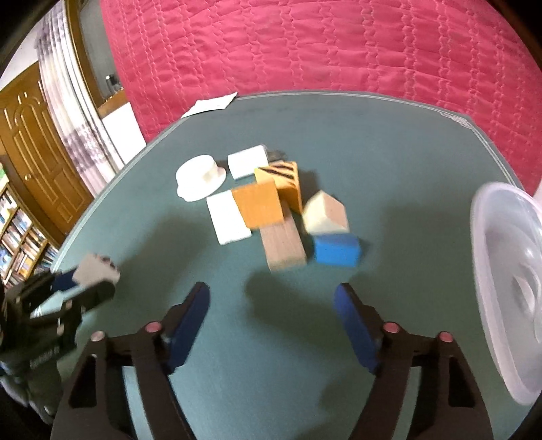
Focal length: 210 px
> Would the orange wedge seen at [258, 204] be too wide for fingers opened to 0.5 inches? Reply YES or NO.
YES
> The white wedge seen at [227, 216] is fixed in place; which horizontal direction should the beige block seen at [325, 213] be shifted to reach it?
left
> Which direction, right or left, gets the white wedge seen at [227, 216] over to the blue block seen at [335, 250]?
right
> Relative to the orange wedge seen at [258, 204], where is the white wedge seen at [227, 216] along the camera's left/right, up/down and forward/back axes? Use inches.
left 1.1 inches, then down 0.3 inches, then forward 1.1 inches
